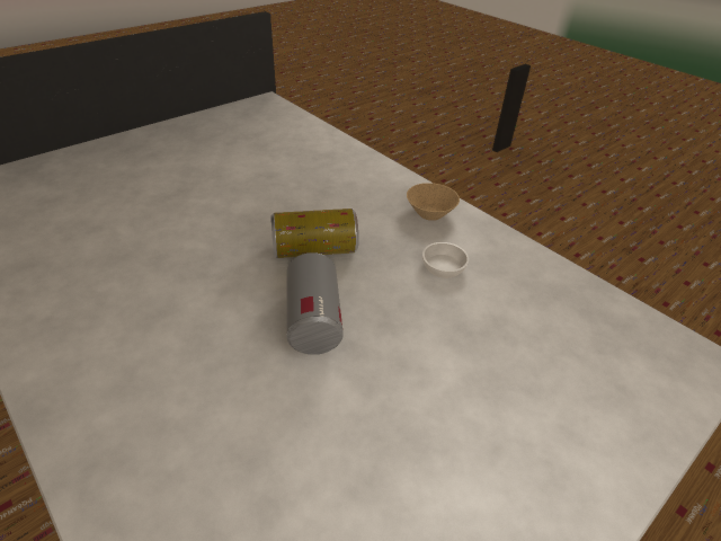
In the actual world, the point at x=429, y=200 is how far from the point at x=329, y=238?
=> ~23.3 centimeters.
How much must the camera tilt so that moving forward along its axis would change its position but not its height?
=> ~41°.
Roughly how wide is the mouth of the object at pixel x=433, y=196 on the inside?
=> ~8.4 centimeters.
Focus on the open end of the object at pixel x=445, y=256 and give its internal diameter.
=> ~6.2 centimeters.
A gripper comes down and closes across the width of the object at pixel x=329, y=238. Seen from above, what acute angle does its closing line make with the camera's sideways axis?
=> ~79°.
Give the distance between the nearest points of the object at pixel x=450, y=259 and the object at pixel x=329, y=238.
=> ~9.4 centimeters.
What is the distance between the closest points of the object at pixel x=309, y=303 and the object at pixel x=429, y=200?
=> ~20.1 centimeters.
